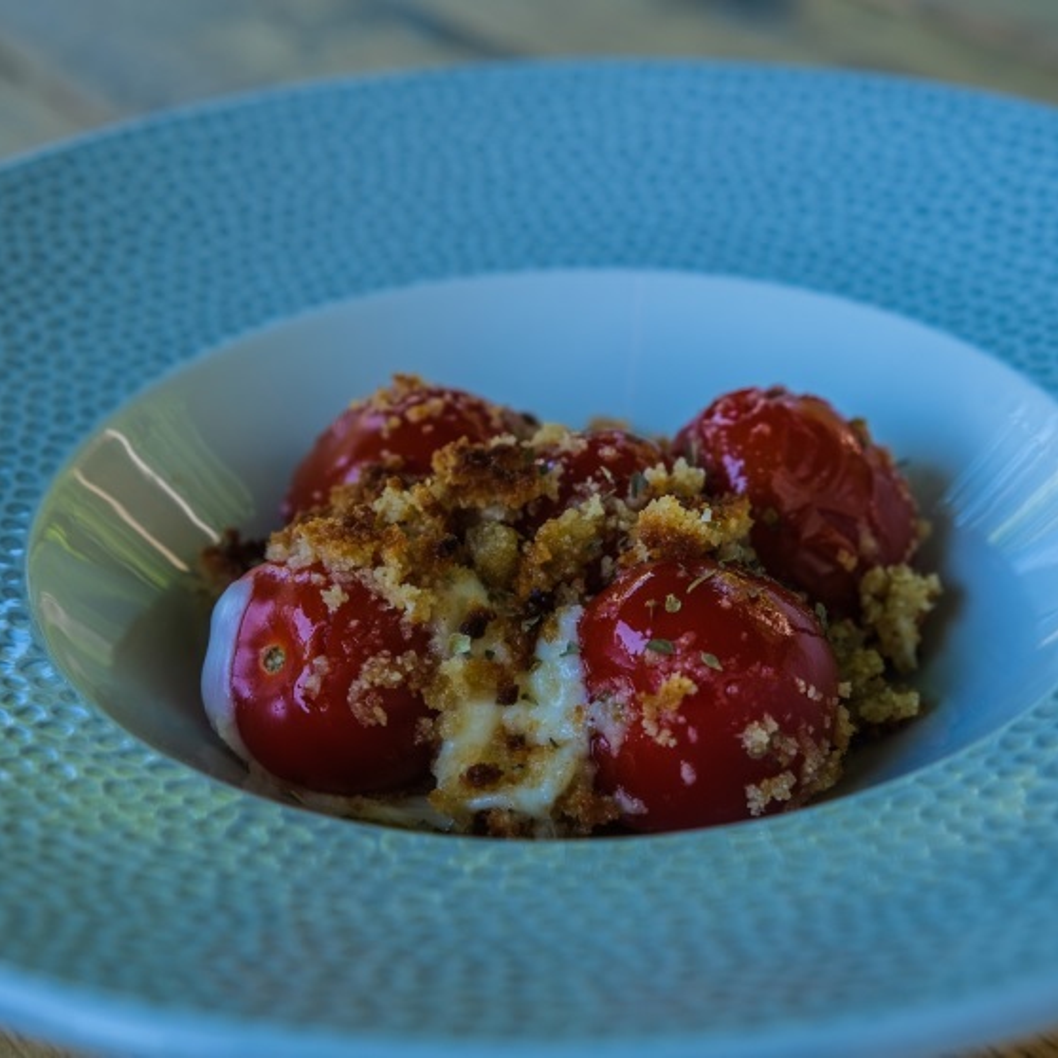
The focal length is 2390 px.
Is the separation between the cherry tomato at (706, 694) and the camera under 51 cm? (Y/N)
Y

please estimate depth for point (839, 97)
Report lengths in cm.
38.6

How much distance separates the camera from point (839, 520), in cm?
30.7

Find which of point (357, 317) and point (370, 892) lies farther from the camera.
point (357, 317)

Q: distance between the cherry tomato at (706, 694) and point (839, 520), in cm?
4.2

